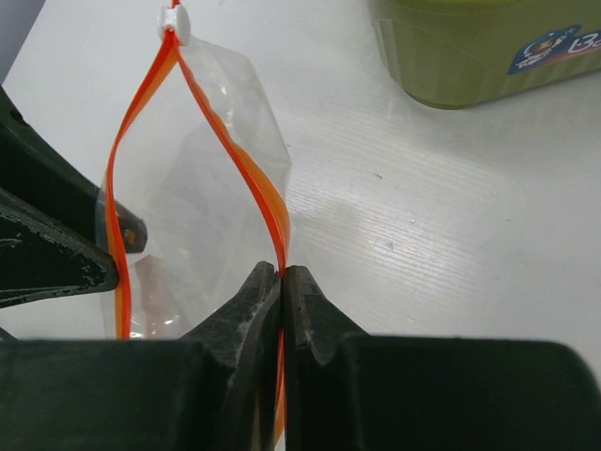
How far from the camera would you say the spot at pixel (312, 157) is?
a: 38 cm b: 12 cm c: 21 cm d: 68 cm
a
Note to self: check how much farther the spot at pixel (93, 310) is from the camera than the spot at pixel (470, 74).
a: 5 cm b: 8 cm c: 21 cm d: 13 cm
d
For this image, determine the depth of the spot at pixel (600, 165).
a: 16 cm b: 9 cm c: 31 cm d: 4 cm
c
